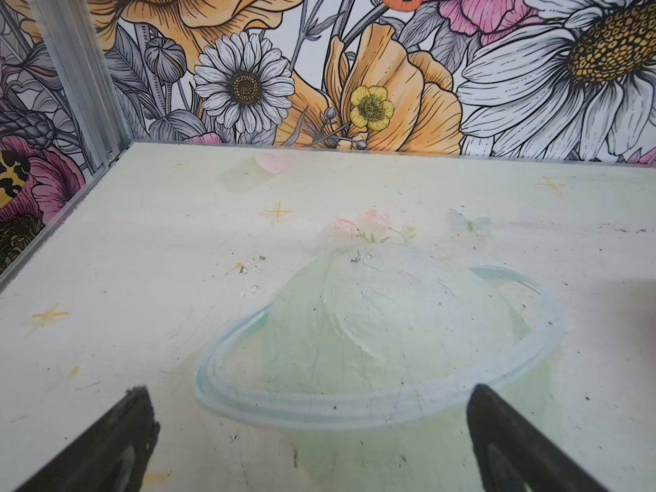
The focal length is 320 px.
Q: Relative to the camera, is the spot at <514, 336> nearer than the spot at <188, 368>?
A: Nope
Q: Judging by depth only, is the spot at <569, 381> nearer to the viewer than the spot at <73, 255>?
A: Yep
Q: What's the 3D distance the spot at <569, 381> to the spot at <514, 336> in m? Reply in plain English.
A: They're about 0.037 metres apart.
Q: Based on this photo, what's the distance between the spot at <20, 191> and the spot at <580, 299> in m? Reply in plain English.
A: Close to 0.523 metres.
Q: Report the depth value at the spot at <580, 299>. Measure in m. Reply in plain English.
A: Estimated at 0.268 metres.
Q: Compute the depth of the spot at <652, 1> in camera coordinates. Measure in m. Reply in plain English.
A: 0.345 metres.
